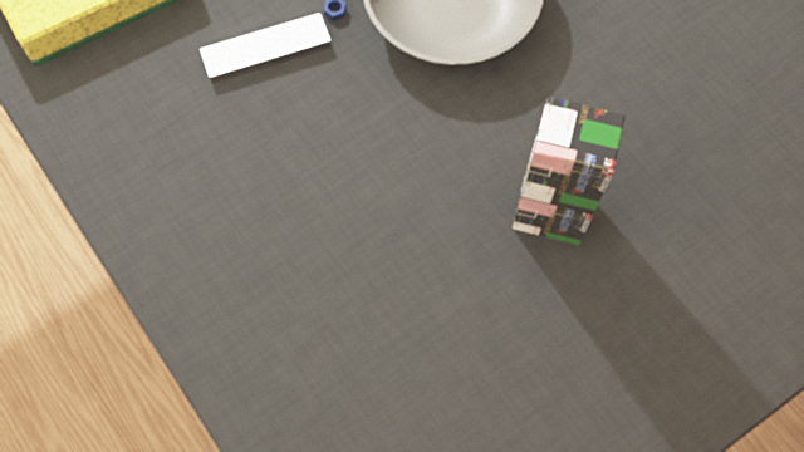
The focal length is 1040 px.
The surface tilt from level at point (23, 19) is 0 degrees.
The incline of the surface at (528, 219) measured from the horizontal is 90 degrees.
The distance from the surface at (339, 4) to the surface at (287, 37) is 0.043 m.
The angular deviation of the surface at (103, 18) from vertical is 0 degrees.
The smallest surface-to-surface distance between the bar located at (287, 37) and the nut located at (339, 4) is 0.005 m.
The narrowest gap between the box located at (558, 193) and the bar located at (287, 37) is 0.150 m.
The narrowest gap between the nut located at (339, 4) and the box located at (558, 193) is 0.158 m.
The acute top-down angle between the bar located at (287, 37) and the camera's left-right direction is 20 degrees.
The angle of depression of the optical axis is 68 degrees.
